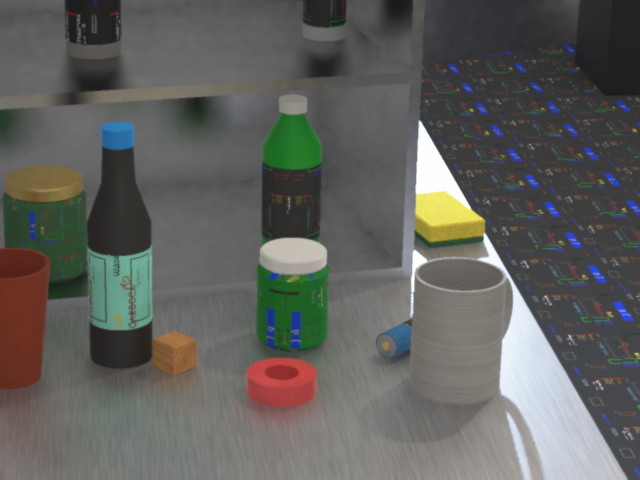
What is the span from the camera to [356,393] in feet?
5.601

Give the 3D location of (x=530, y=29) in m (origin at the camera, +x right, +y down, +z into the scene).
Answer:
(0.622, -0.622, 5.432)

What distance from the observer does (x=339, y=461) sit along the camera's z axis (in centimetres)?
158.2

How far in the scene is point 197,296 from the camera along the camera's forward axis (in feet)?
6.269

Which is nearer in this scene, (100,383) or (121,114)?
(100,383)

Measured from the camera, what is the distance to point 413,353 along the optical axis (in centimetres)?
170.5

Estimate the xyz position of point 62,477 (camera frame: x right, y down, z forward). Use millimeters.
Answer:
(-216, 199, 1544)

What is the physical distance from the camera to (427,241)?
2.061 metres

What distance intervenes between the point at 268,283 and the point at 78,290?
0.233 m

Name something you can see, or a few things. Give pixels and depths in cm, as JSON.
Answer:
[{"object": "bottle", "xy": [119, 258], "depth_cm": 170.5}, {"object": "jar", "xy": [48, 217], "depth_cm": 187.1}]

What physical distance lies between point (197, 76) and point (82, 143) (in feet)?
1.085

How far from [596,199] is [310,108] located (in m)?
2.121

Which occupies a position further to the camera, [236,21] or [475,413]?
[236,21]

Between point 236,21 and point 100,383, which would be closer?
point 100,383

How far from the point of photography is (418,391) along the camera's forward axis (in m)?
1.706

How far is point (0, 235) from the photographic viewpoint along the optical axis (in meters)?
2.029

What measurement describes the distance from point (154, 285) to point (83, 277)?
78 millimetres

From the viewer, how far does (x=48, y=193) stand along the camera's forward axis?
186.6cm
